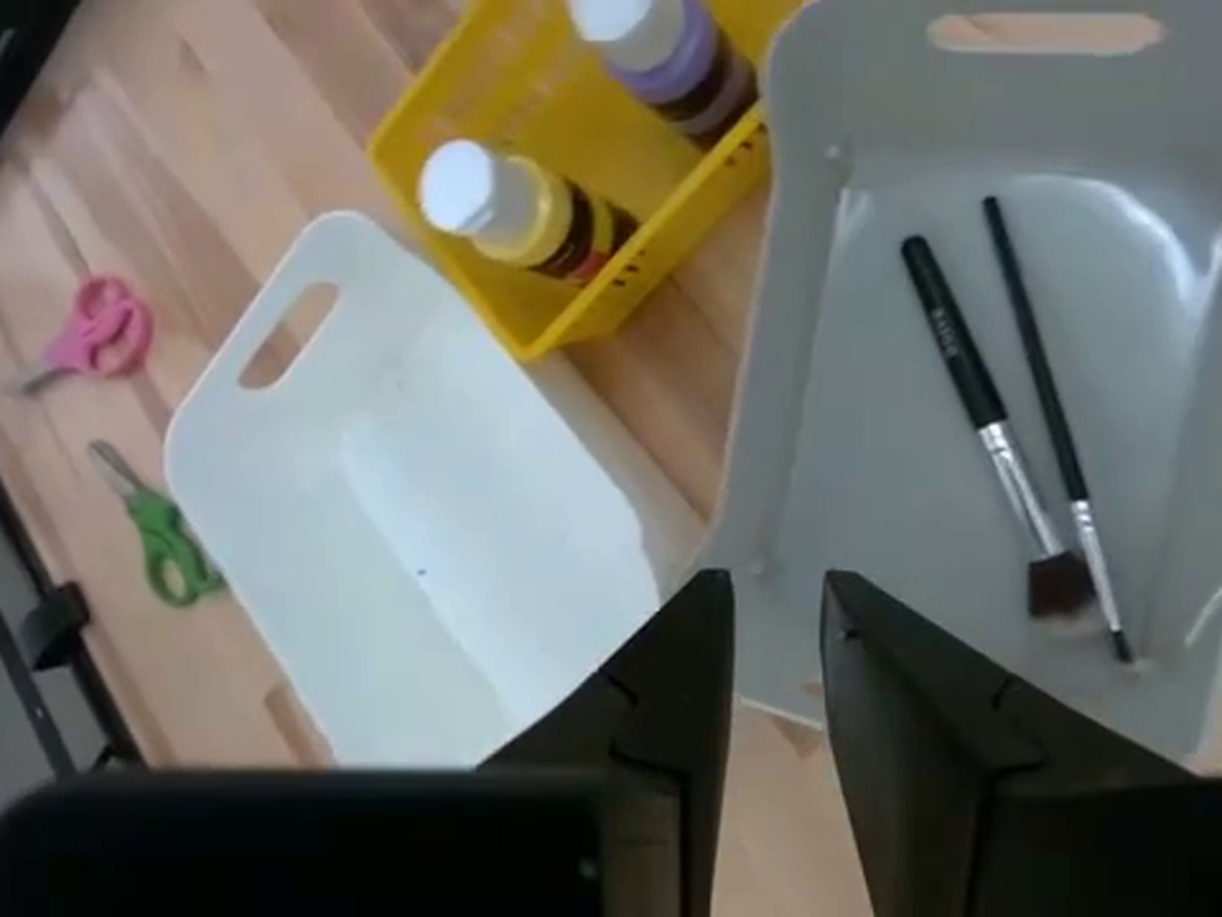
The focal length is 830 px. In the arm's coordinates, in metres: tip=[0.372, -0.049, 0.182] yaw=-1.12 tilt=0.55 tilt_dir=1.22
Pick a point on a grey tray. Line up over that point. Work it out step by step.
Grey tray: at (1210, 383)
Going straight down, the gripper lands at: (950, 530)
Gap right in the picture ≈ 0.077 m
Gap up in the picture ≈ 0.046 m
Picture right, in the arm's axes = (cos(yaw), sin(yaw)) = (cos(-1.12), sin(-1.12)) = (0.436, -0.900)
Picture up, in the arm's axes = (-sin(yaw), cos(yaw)) = (0.900, 0.436)
Move = gap right × picture right + gap up × picture up = 0.077 × (0.436, -0.900) + 0.046 × (0.900, 0.436) = (0.075, -0.049) m
Goal = tip + move = (0.372, -0.049) + (0.075, -0.049) = (0.447, -0.098) m
Length of the move = √(0.075² + (-0.049)²) = 0.090 m
Already lined up (within 0.02 m)? 0.090 ≥ 0.02, so no
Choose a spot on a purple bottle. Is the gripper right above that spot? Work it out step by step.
Purple bottle: at (660, 52)
Going straight down, the gripper lands at: (950, 530)
Gap right in the picture ≈ -0.068 m
Gap up in the picture ≈ 0.137 m
Picture right, in the arm's axes = (cos(yaw), sin(yaw)) = (cos(-1.12), sin(-1.12)) = (0.436, -0.900)
Picture up, in the arm's axes = (-sin(yaw), cos(yaw)) = (0.900, 0.436)
Move = gap right × picture right + gap up × picture up = -0.068 × (0.436, -0.900) + 0.137 × (0.900, 0.436) = (0.094, 0.121) m
Goal = tip + move = (0.372, -0.049) + (0.094, 0.121) = (0.466, 0.072) m
Length of the move = √(0.094² + 0.121²) = 0.153 m
Lined up (within 0.02 m)? 0.153 ≥ 0.02, so no
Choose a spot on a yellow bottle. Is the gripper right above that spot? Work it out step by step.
Yellow bottle: at (510, 210)
Going straight down, the gripper lands at: (950, 530)
Gap right in the picture ≈ -0.115 m
Gap up in the picture ≈ 0.097 m
Picture right, in the arm's axes = (cos(yaw), sin(yaw)) = (cos(-1.12), sin(-1.12)) = (0.436, -0.900)
Picture up, in the arm's axes = (-sin(yaw), cos(yaw)) = (0.900, 0.436)
Move = gap right × picture right + gap up × picture up = -0.115 × (0.436, -0.900) + 0.097 × (0.900, 0.436) = (0.037, 0.146) m
Goal = tip + move = (0.372, -0.049) + (0.037, 0.146) = (0.409, 0.097) m
Length of the move = √(0.037² + 0.146²) = 0.151 m
Lined up (within 0.02 m)? 0.151 ≥ 0.02, so no
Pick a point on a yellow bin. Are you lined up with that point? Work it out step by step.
Yellow bin: at (459, 115)
Going straight down, the gripper lands at: (950, 530)
Gap right in the picture ≈ -0.178 m
Gap up in the picture ≈ 0.158 m
Picture right, in the arm's axes = (cos(yaw), sin(yaw)) = (cos(-1.12), sin(-1.12)) = (0.436, -0.900)
Picture up, in the arm's axes = (-sin(yaw), cos(yaw)) = (0.900, 0.436)
Move = gap right × picture right + gap up × picture up = -0.178 × (0.436, -0.900) + 0.158 × (0.900, 0.436) = (0.065, 0.229) m
Goal = tip + move = (0.372, -0.049) + (0.065, 0.229) = (0.437, 0.180) m
Length of the move = √(0.065² + 0.229²) = 0.238 m
Lined up (within 0.02 m)? 0.238 ≥ 0.02, so no
